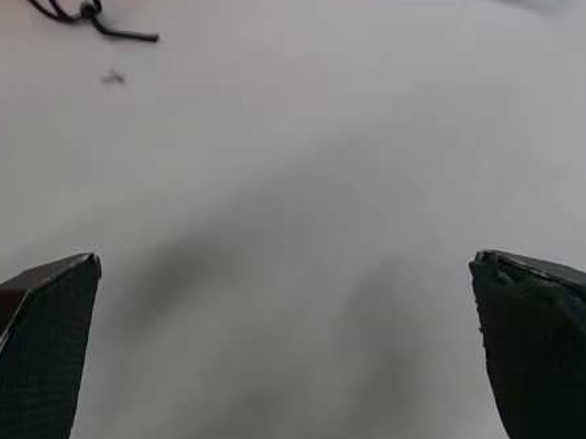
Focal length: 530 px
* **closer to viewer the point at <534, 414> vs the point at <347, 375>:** point at <534, 414>
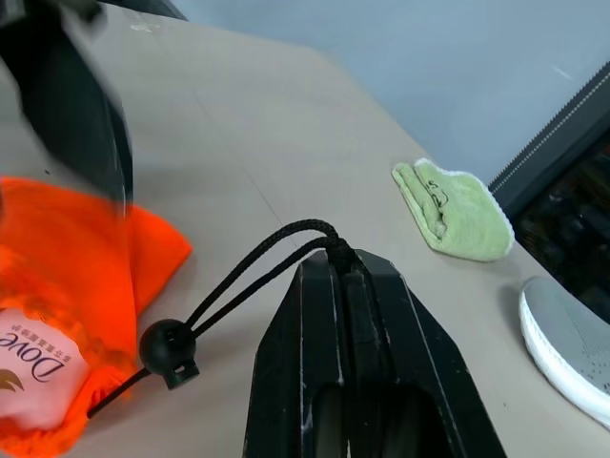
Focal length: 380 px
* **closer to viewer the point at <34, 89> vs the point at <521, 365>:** point at <34, 89>
